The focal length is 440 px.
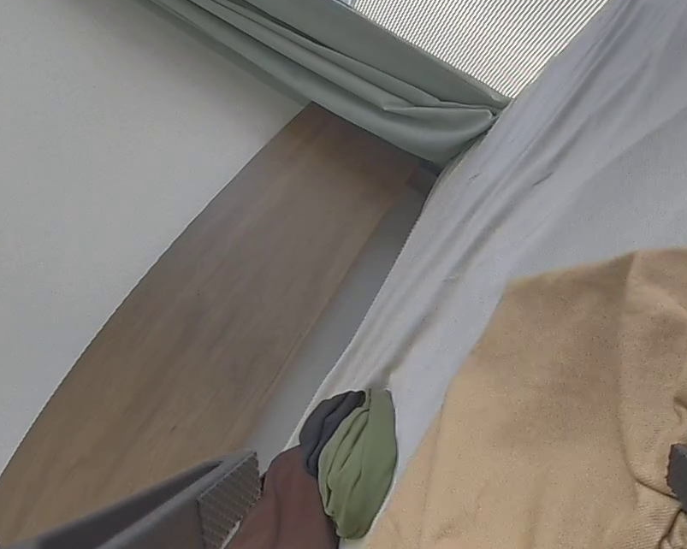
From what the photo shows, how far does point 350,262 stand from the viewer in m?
1.15

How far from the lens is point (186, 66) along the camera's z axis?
4.325ft

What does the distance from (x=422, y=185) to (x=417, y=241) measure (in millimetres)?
396

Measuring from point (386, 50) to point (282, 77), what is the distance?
1.045ft

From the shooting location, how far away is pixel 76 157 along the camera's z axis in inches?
44.21

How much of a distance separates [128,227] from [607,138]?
42.29 inches

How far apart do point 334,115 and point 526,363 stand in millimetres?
1254

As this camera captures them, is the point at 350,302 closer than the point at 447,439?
No

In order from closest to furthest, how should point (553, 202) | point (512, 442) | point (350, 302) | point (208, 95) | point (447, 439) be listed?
point (512, 442) → point (447, 439) → point (553, 202) → point (350, 302) → point (208, 95)

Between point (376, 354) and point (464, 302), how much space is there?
9.76 inches

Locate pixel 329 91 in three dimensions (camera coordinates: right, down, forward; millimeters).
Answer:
(-52, -503, 1193)

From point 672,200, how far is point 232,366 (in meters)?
0.93

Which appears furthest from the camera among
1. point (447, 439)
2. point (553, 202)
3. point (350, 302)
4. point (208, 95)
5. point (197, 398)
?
point (208, 95)

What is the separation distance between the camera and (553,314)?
19.6 cm

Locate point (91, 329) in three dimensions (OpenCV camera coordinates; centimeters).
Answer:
(-56.7, 12.7, 97.1)

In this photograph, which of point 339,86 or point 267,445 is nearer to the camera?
point 267,445

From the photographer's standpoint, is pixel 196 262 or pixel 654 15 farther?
pixel 196 262

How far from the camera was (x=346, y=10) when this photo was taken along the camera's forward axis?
1.05 m

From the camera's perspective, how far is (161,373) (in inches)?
37.51

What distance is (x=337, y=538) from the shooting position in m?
0.40

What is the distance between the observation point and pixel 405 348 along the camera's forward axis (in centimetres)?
55.0

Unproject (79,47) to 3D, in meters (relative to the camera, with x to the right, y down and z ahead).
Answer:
(-0.872, -0.680, 1.254)

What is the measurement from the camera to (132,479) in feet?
2.80
